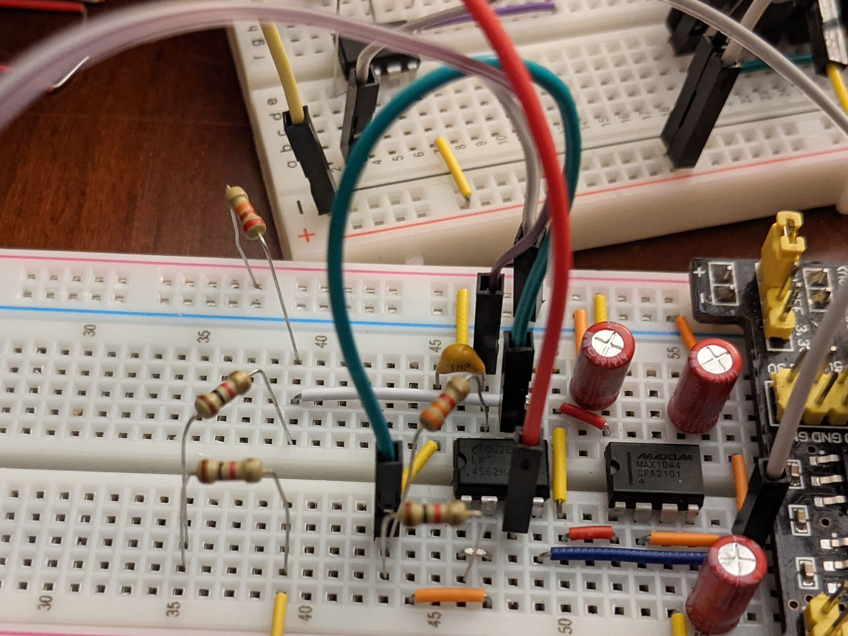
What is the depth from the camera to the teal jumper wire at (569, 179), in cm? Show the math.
Opposite edges: (557, 74), (352, 381)
True size across the line of sight ≈ 3.2 cm
Apparent size = √((557 - 352)² + (381 - 74)²) = 369 px
Focal length ≈ 1250 px
Distance = focal length × true size / apparent size = 1250 × 3.2 / 369 = 10.8 cm
